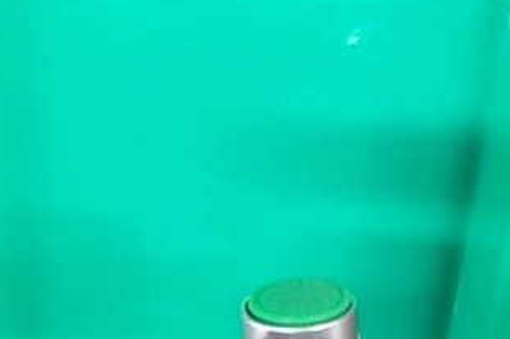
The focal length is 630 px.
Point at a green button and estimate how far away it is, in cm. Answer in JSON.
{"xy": [288, 302], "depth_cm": 15.0}
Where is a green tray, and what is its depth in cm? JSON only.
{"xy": [195, 59], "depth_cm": 25.4}
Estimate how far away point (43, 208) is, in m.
0.275
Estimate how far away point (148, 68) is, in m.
0.256
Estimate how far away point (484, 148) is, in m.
0.257
